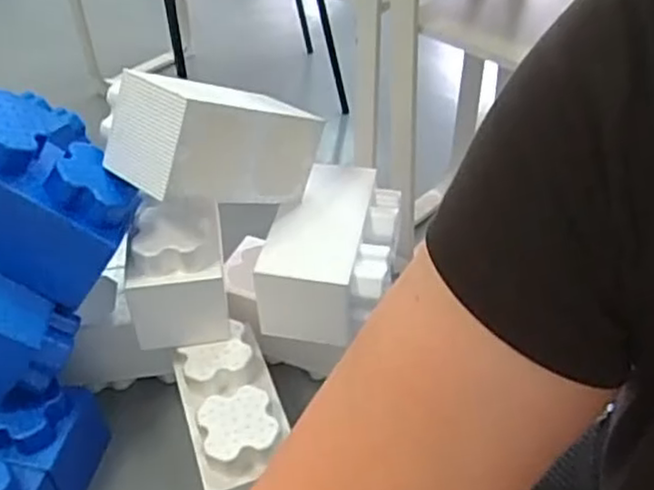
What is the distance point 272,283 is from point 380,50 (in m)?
0.47

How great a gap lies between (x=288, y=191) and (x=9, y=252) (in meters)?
0.44

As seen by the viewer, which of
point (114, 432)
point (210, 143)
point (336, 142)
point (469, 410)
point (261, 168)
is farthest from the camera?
point (336, 142)

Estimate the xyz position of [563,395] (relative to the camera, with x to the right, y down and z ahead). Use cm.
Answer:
(8.4, 5.3, 24.4)

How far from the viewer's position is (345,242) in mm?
1133

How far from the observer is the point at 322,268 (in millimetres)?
1075

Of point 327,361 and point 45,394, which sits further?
point 327,361

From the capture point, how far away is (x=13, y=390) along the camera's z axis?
1.04 m

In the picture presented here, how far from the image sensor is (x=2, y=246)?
1006mm

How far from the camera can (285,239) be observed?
111.0 cm

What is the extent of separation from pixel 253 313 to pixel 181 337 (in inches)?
6.17

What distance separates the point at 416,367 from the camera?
24.4 centimetres

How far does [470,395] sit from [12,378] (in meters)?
0.95

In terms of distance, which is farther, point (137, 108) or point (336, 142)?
point (336, 142)

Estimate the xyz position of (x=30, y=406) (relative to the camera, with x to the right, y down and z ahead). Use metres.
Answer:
(-0.463, 0.251, 1.055)

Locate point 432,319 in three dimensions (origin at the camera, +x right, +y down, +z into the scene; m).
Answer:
(0.037, 0.026, 0.243)

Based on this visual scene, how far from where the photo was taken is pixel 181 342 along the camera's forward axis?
3.708ft

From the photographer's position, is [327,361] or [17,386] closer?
[17,386]

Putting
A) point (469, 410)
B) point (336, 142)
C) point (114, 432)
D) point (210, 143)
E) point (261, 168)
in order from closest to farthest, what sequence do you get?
point (469, 410) < point (210, 143) < point (261, 168) < point (114, 432) < point (336, 142)

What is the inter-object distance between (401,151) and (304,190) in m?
0.31

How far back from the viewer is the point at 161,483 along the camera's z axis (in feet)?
4.04

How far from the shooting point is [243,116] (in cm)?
97.8

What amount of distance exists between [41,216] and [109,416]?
42.8cm
